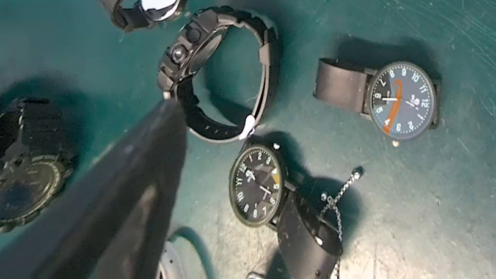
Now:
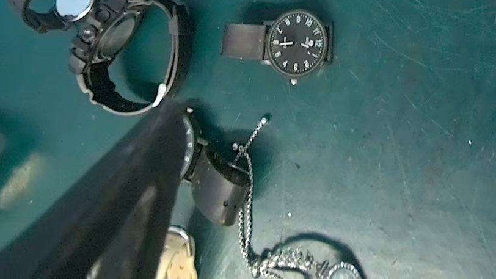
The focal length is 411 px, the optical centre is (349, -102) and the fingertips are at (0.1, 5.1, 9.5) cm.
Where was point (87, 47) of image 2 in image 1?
[176, 68]
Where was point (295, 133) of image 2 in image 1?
[392, 197]
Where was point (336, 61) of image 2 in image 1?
[443, 126]
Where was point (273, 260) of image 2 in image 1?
out of view
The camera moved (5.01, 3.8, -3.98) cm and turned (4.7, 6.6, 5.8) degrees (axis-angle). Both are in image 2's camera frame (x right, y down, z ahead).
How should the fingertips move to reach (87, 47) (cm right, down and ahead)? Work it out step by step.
Same point in image 1: (176, 68)
Lens distortion: small
Corrected for the turn = (176, 68) rotated by (-4.7, -6.6, -5.8) degrees = (131, 141)
Parallax in y = 141 - 47 = 94 px
Pixels from centre = 141 - (-102) = 243 px
Depth = (focal length · move down - pixels from centre · move ahead) / parallax = (411 · 3.8 - 243 · (-3.98)) / 94 = (1561.8 - (-967.14)) / 94 = 2528.94 / 94 = 26.9 cm
Right of the camera ≈ -17.2 cm
Down from the camera ≈ 9.2 cm
From the fingertips = (right, down, depth) - fingertips = (-17.2, 9.2, 26.9) - (0.1, 5.1, 9.5) = (-17.3, 4.1, 17.4) cm
Would closing now pinch that exact spot? no
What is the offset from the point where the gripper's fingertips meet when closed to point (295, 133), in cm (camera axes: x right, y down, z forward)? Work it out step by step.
Same point in image 1: (392, 197)
Lens distortion: small
Corrected for the turn = (392, 197) rotated by (-4.7, -6.6, -5.8) degrees = (379, 245)
Parallax in y = 245 - 133 = 112 px
Pixels from centre = 245 - (-102) = 347 px
Depth = (focal length · move down - pixels from centre · move ahead) / parallax = (411 · 3.8 - 347 · (-3.98)) / 112 = (1561.8 - (-1381.06)) / 112 = 2942.86 / 112 = 26.3 cm
Right of the camera ≈ -3.4 cm
Down from the camera ≈ 14.1 cm
From the fingertips = (right, down, depth) - fingertips = (-3.4, 14.1, 26.3) - (0.1, 5.1, 9.5) = (-3.5, 9.0, 16.8) cm
Would closing now pinch that exact spot? no
